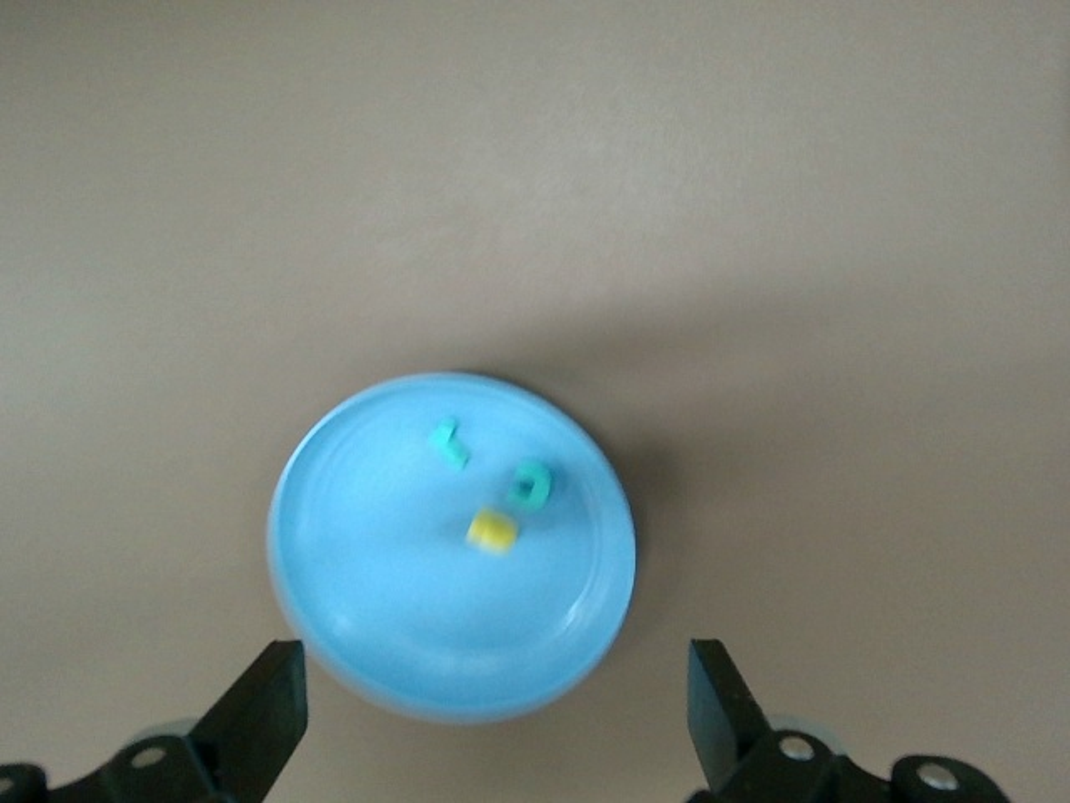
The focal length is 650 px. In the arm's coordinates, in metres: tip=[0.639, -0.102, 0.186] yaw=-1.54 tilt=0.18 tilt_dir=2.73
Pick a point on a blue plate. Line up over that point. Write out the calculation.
Blue plate: pixel (455, 631)
Going straight down, the gripper lands at: (547, 440)
Error right in the image ~ -0.057 m
Error up in the image ~ -0.116 m
Image right, in the arm's axes = (cos(yaw), sin(yaw)) = (cos(-1.54), sin(-1.54)) = (0.031, -1.000)
Image up, in the arm's axes = (-sin(yaw), cos(yaw)) = (1.000, 0.031)
Move = error right * image right + error up * image up = -0.057 * (0.031, -1.000) + (-0.116) * (1.000, 0.031) = (-0.118, 0.053) m
Target = tip + move = (0.639, -0.102) + (-0.118, 0.053) = (0.521, -0.049) m
Distance to move = sqrt((-0.118)**2 + 0.053**2) = 0.129 m
Lined up to begin with (within 0.02 m)? 0.129 >= 0.02, so no
